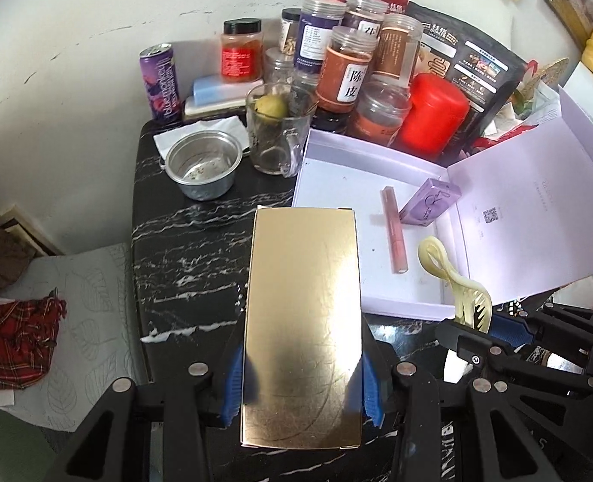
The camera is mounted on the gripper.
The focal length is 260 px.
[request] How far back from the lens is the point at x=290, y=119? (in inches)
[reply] 10.6 inches.
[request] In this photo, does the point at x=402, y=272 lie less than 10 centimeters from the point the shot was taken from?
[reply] No.
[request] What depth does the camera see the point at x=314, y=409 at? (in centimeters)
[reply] 8.2 centimeters.
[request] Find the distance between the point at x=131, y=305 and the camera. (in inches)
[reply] 20.9 inches.
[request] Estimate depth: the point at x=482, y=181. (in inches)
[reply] 11.4 inches.
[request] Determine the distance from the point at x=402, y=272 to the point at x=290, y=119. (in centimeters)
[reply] 22.9 centimeters.
